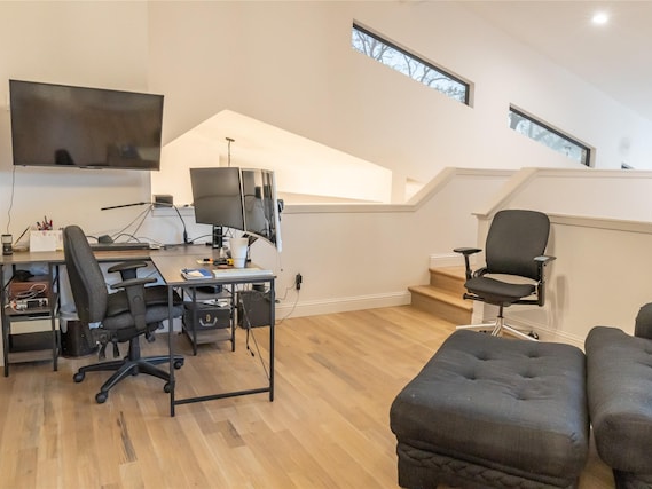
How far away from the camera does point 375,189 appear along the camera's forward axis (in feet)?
20.9

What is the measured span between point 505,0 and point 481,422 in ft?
17.4

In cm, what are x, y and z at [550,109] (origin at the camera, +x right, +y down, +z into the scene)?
(296, -178, 693)

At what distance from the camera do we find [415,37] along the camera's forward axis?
586cm

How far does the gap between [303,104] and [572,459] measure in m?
4.10

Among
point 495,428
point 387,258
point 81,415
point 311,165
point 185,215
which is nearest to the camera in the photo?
point 495,428

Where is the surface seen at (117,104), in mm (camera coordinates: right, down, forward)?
(-1463, -980, 3589)

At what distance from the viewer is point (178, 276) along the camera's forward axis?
286 centimetres

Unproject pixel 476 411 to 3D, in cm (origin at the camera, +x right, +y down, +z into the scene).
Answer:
(57, 63, 198)

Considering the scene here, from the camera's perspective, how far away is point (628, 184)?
5.61 m

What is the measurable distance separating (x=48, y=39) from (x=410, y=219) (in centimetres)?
343

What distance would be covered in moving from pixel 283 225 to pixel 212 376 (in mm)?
1639

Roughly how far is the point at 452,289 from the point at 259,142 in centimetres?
280

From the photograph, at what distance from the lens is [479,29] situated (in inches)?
249

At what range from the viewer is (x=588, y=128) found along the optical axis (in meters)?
7.25

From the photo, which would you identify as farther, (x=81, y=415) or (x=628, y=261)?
(x=628, y=261)

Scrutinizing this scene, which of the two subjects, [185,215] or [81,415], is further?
[185,215]

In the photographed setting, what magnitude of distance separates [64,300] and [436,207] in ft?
11.5

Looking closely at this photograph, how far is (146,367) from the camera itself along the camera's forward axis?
316 centimetres

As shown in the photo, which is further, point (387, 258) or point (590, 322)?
point (387, 258)

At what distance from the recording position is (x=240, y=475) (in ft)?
7.37

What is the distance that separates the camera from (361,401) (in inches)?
119

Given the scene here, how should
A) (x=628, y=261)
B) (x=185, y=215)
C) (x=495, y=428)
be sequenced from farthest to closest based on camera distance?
(x=185, y=215) > (x=628, y=261) > (x=495, y=428)
